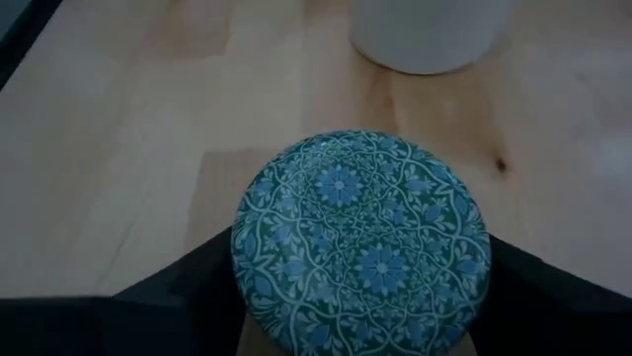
Prompt: Checking: how far is the spot at pixel <336, 105> from the spot at pixel <490, 218>? In inches, please. A rough figure will do. Number only.
Response: 3

Prompt: Checking: how far is the spot at pixel <235, 129> from the spot at pixel <123, 133>? In inches, please. A rough figure will do. Number only.
Response: 2

Prompt: Checking: how far is the spot at pixel <547, 212> from the spot at pixel <154, 204>? In inches, please. A rough figure will do. Number only.
Response: 6

Prompt: What's the range from the camera to the spot at pixel <154, 204>? In inches, please. A rough figure will do. Number only.
Response: 5

Prompt: Let me know the depth of the spot at pixel <451, 43>. In inches, please. A rough figure will do. Number only.
Response: 6

Prompt: The spot at pixel <336, 105> further away than the spot at pixel <547, 212>?
Response: yes

